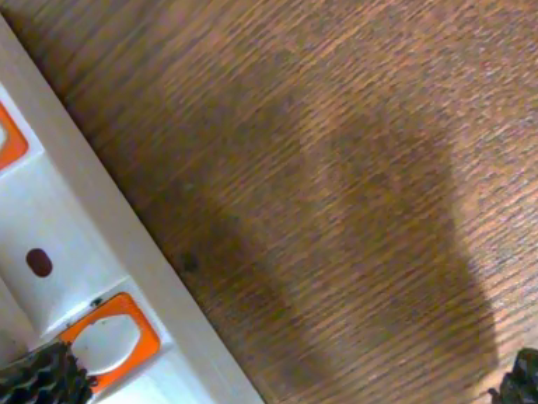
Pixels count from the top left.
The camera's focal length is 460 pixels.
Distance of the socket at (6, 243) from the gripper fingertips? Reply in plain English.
Straight-line range from the fingertips to the socket at (6, 243): 7.0 centimetres.

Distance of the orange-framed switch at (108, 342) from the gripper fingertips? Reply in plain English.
Straight-line range from the fingertips to the orange-framed switch at (108, 342): 4.3 centimetres.

